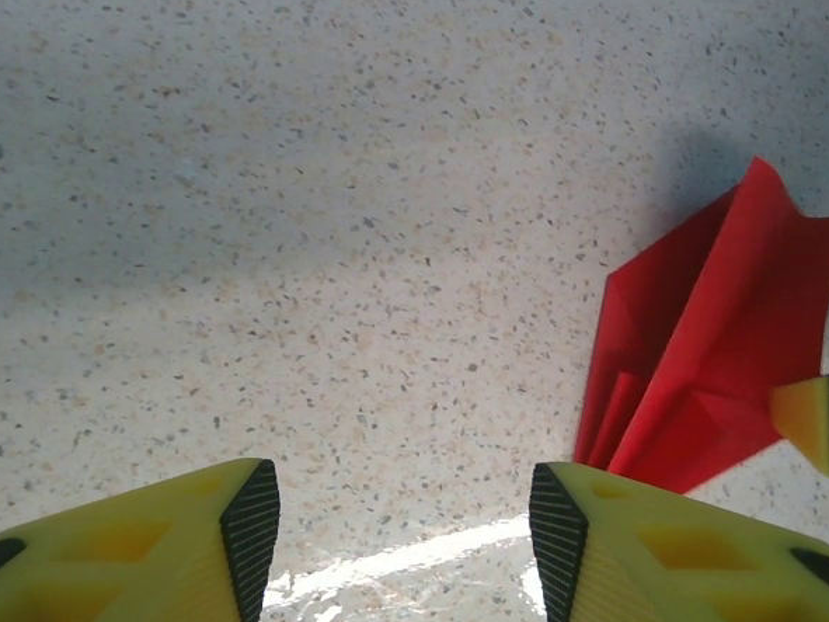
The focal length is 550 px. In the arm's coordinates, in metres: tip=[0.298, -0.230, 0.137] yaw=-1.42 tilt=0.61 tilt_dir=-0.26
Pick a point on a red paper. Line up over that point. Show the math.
Red paper: pixel (713, 316)
Where the gripper would land: (318, 399)
Error right in the picture ~ 0.163 m
Error up in the picture ~ 0.034 m
Picture right, in the arm's axes = (cos(yaw), sin(yaw)) = (cos(-1.42), sin(-1.42)) = (0.150, -0.989)
Picture up, in the arm's axes = (-sin(yaw), cos(yaw)) = (0.989, 0.150)
Move = error right * picture right + error up * picture up = 0.163 * (0.150, -0.989) + 0.034 * (0.989, 0.150) = (0.058, -0.156) m
Target = tip + move = (0.298, -0.230) + (0.058, -0.156) = (0.356, -0.386) m
Distance to move = sqrt(0.058**2 + (-0.156)**2) = 0.166 m
Lined up before moving (within 0.02 m)? 0.166 >= 0.02, so no
